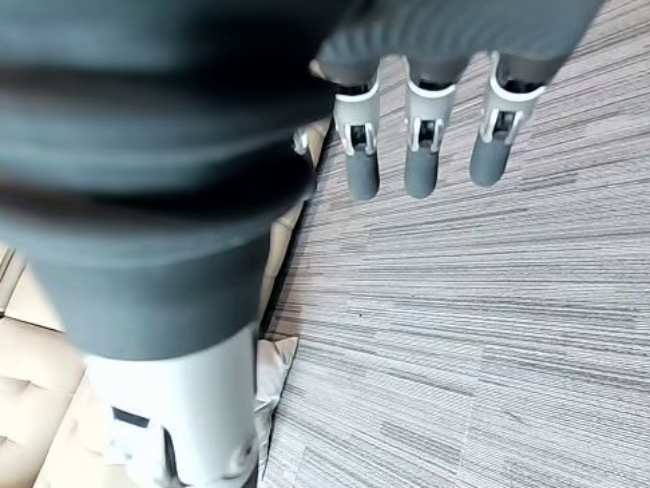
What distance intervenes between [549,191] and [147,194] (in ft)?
2.703

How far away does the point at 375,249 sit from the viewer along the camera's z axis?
106.8 cm

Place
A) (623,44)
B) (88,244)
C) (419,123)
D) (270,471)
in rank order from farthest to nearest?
(270,471), (623,44), (419,123), (88,244)

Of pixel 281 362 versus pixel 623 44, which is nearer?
pixel 623 44

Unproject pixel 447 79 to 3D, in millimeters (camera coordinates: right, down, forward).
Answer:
(35, -47, 124)

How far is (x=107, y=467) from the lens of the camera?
3.496 ft

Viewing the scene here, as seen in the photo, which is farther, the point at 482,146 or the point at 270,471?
the point at 270,471

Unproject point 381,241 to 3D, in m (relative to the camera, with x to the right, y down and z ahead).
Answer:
(0.146, -0.005, 1.061)

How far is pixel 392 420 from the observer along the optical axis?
82.3 cm

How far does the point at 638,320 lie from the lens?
57.2 centimetres

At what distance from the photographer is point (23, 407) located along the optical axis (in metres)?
1.447

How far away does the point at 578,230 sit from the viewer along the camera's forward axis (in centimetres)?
68.9

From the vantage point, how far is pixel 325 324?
1101 mm

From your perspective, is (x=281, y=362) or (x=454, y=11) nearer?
(x=454, y=11)

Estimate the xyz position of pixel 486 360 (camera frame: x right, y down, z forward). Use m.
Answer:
(0.287, 0.207, 0.723)

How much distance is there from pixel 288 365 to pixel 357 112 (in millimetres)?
1098

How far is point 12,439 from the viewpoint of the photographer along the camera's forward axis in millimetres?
1417

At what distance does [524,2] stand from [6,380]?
6.110 feet

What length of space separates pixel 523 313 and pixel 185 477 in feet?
2.338

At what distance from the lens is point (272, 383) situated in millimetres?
1148

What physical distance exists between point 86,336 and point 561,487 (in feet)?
2.263

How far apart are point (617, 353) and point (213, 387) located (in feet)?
2.179

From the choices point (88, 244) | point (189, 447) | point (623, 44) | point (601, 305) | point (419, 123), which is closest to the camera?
point (88, 244)
